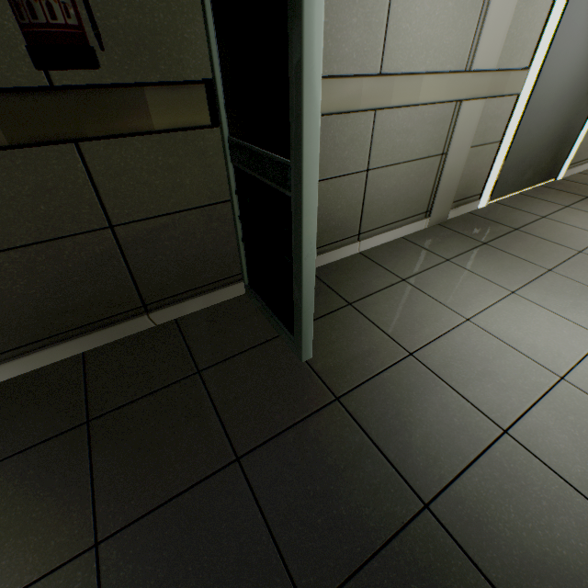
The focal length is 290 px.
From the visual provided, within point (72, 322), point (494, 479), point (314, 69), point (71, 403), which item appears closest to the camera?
point (314, 69)

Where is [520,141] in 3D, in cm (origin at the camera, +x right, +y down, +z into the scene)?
(223, -150, 289)

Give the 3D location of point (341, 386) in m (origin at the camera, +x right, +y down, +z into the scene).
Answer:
(0.23, 0.45, 1.43)

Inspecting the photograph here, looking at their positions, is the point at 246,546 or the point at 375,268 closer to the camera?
the point at 246,546

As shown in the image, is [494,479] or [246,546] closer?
[246,546]

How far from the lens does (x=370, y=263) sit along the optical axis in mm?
2307

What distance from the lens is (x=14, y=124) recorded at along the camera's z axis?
1034 mm

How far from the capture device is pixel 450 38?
6.10ft

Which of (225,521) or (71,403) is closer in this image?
(225,521)

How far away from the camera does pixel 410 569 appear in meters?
0.91

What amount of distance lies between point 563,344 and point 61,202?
2.59 m

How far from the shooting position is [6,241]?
1.22 m

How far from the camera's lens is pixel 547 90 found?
8.82 feet

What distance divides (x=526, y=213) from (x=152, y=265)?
3.52 m

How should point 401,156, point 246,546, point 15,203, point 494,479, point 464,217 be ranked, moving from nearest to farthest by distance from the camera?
1. point 246,546
2. point 494,479
3. point 15,203
4. point 401,156
5. point 464,217

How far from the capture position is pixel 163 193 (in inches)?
56.9

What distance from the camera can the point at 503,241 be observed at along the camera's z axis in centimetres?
256

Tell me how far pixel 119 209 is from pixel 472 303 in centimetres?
209

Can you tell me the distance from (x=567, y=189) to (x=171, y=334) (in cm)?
466

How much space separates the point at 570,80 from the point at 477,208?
1354mm

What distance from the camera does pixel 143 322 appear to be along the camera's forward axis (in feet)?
5.67

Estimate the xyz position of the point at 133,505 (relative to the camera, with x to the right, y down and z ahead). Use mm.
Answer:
(-573, 757, 1051)

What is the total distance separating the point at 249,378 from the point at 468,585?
1053mm
